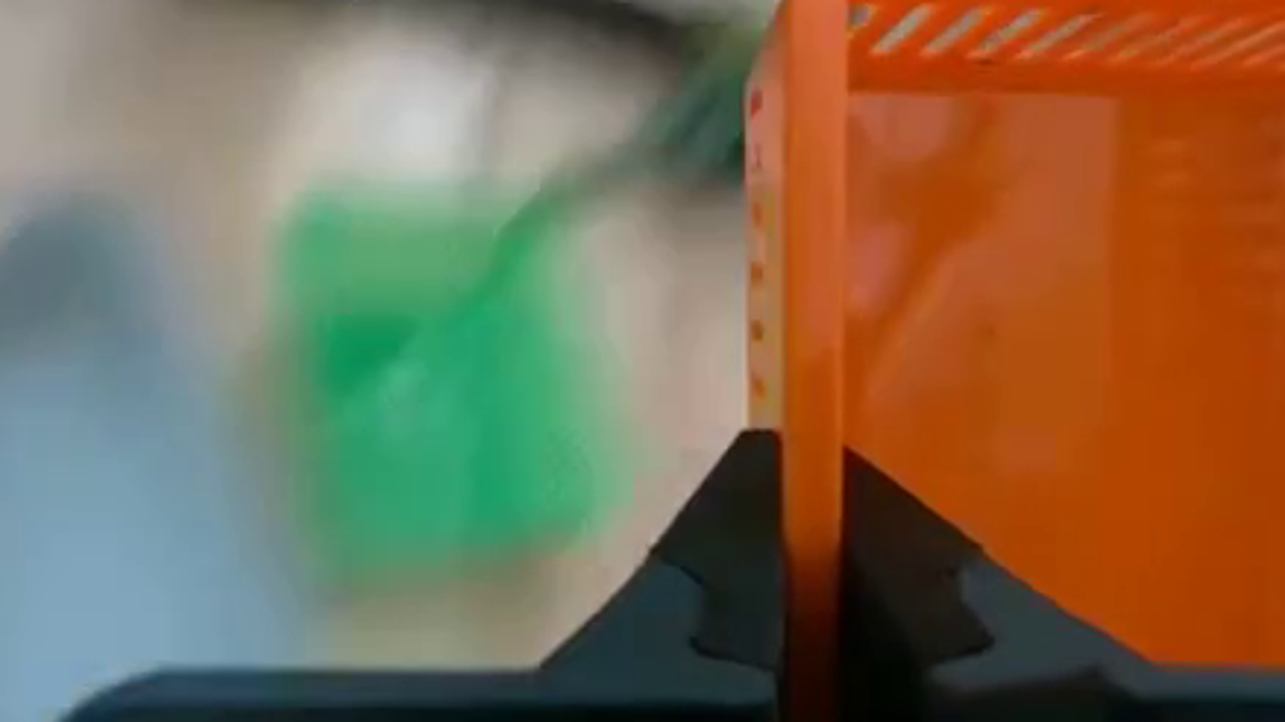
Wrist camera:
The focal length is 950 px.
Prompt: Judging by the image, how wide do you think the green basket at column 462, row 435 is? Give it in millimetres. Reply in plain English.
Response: That'd be about 147 millimetres.

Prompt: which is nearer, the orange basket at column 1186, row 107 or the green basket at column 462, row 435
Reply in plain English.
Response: I'd say the orange basket.

